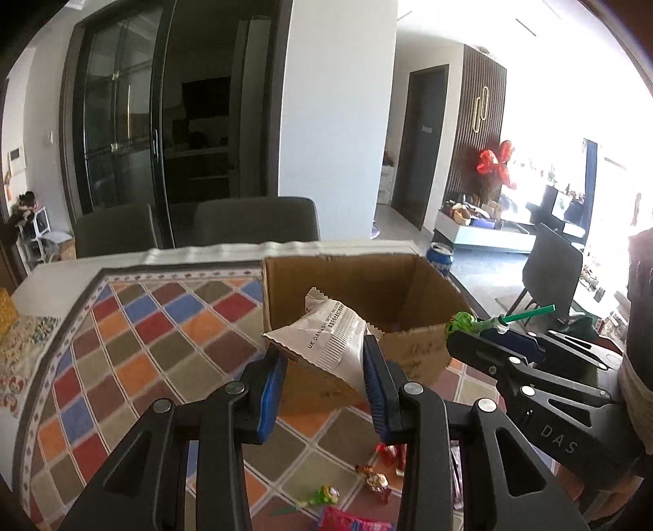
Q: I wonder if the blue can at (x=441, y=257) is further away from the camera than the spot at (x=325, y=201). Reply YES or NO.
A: NO
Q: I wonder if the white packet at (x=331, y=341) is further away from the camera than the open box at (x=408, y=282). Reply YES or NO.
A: NO
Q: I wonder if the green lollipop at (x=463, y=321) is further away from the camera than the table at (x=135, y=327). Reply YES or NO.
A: NO
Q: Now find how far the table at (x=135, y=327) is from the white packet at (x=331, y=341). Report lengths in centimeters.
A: about 45.1 cm
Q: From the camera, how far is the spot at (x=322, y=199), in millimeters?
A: about 1403 mm
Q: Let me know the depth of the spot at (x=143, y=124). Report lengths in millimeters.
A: about 1928 mm
